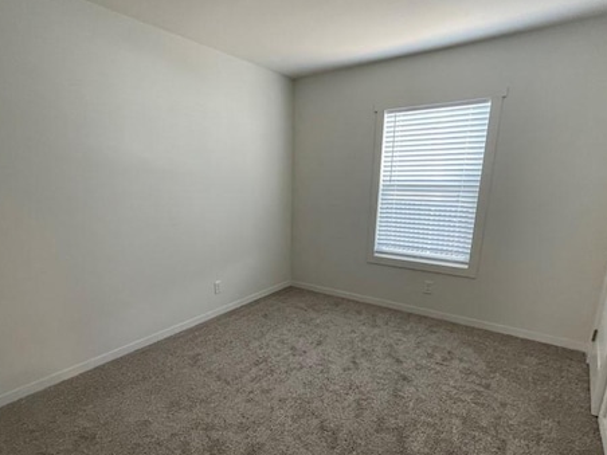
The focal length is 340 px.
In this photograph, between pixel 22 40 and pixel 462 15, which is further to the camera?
pixel 462 15

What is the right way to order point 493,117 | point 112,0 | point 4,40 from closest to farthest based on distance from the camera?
point 4,40, point 112,0, point 493,117

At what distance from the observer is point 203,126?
3.03m

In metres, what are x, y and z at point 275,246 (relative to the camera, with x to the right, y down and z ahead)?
(-0.36, 0.24, 4.11)

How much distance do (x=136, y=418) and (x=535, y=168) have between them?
11.1 ft

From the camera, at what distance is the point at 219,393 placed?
6.85 feet

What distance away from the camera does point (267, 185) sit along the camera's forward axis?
3867mm

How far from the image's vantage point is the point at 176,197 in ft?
9.31

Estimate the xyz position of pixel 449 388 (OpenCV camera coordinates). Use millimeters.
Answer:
(946, 1075, 2286)

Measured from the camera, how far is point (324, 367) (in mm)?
2479

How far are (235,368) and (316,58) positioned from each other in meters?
2.82

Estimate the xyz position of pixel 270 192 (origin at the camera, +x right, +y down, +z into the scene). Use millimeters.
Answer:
(-398, -373, 3920)

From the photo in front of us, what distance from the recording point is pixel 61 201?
2090 mm

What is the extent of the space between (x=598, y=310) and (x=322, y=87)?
3134 mm

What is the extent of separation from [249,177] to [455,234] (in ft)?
6.79

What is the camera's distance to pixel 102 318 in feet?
7.74

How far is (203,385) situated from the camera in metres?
2.17

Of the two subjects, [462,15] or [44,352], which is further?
[462,15]

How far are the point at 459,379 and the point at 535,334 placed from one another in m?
1.09

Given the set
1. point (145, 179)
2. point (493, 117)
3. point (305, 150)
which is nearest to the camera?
point (145, 179)

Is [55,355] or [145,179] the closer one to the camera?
[55,355]

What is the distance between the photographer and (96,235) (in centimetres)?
229

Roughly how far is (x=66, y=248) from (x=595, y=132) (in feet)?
12.4
